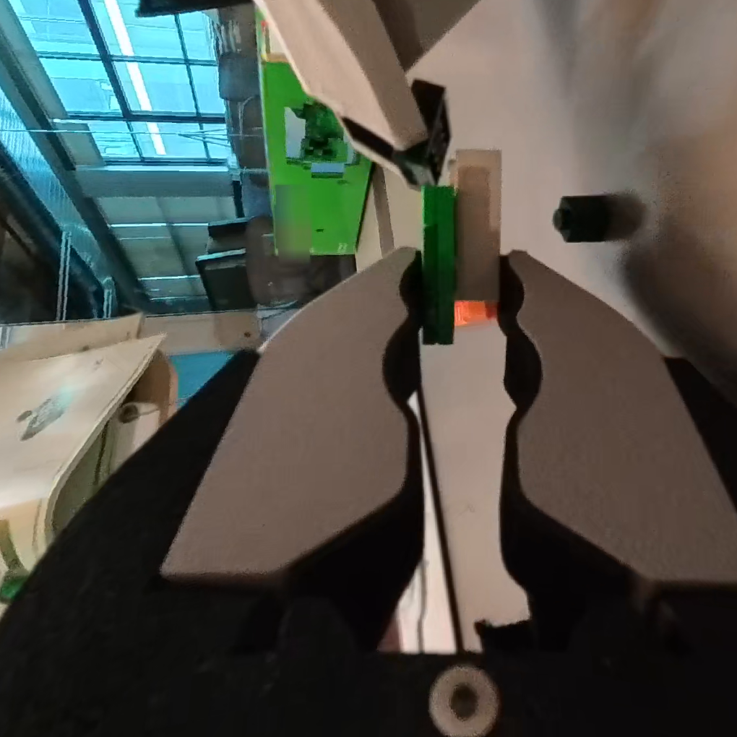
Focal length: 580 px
point x=364, y=596 camera distance (m) = 0.078
point x=373, y=39 range from camera (m) = 0.094
camera-nearest of point x=621, y=420 and point x=511, y=634 = point x=621, y=420
measured depth of point x=272, y=402 (m) = 0.090
point x=373, y=39 → point x=511, y=634 length (m) = 0.168
camera depth of point x=731, y=670 (m) = 0.054
distance from camera to point x=496, y=308 (m) = 0.125
